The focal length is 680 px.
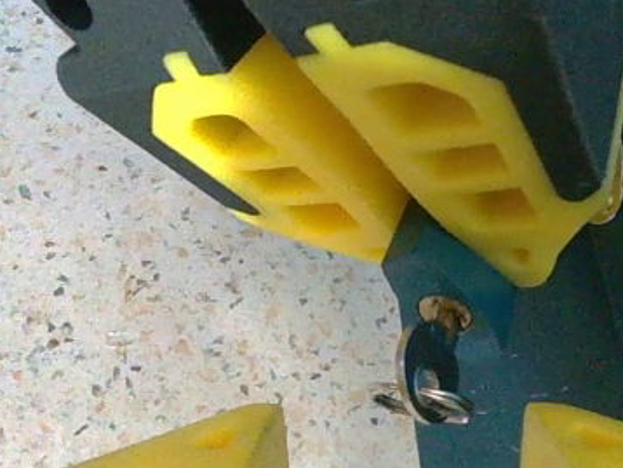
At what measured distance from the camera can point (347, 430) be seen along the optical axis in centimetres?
17.9

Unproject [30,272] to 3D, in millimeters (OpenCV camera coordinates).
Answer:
(-69, 9, 179)

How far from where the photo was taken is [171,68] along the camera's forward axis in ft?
0.249

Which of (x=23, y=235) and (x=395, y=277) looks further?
(x=23, y=235)

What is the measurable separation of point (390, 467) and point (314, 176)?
112 millimetres

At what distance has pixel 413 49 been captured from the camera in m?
0.060

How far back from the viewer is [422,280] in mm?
99

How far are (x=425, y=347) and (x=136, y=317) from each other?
103 millimetres

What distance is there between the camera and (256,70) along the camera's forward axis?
7.6cm

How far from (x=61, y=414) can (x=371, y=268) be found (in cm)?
8.8

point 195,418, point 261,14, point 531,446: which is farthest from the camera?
point 195,418

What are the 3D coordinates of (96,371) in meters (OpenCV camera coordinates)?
(-0.051, 0.032, 0.172)

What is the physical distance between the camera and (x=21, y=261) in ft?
0.588

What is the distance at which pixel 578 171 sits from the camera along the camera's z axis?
74mm

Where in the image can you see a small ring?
(435, 397)

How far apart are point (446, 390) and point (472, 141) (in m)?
0.039

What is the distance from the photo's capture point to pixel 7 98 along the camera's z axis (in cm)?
19.9

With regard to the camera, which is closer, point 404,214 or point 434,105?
point 434,105
